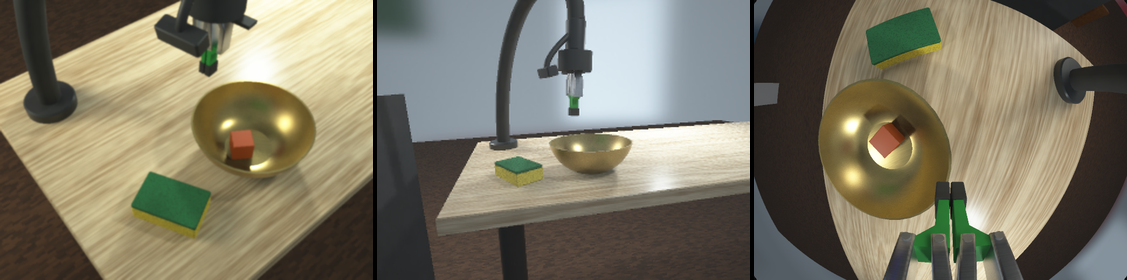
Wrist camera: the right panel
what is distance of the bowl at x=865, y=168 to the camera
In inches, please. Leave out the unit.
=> 8.4
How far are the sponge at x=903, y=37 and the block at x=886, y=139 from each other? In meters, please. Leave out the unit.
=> 0.136
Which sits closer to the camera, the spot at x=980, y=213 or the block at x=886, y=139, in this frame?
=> block at x=886, y=139
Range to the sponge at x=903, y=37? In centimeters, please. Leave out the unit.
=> 14.9
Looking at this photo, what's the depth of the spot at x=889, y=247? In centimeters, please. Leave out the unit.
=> 27.9
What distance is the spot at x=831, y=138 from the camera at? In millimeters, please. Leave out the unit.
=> 170
